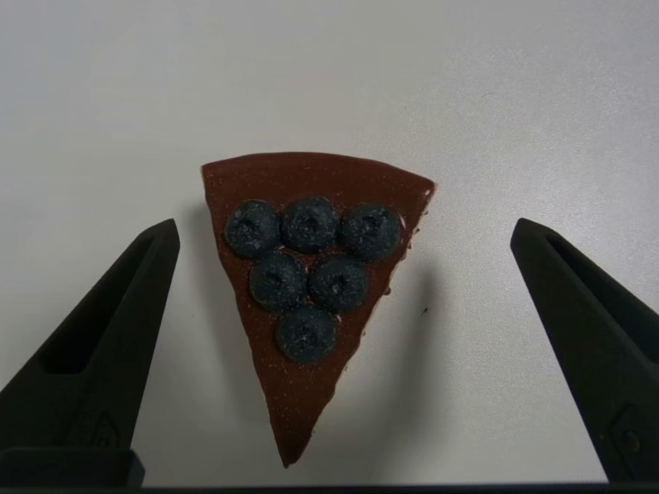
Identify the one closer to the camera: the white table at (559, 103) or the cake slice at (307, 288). cake slice
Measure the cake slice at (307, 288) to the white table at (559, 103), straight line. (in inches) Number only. 5.5
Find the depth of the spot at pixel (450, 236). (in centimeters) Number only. 18.9
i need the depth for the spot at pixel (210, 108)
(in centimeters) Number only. 20.3
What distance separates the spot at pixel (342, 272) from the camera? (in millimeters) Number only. 133
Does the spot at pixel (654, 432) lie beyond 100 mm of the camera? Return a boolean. False
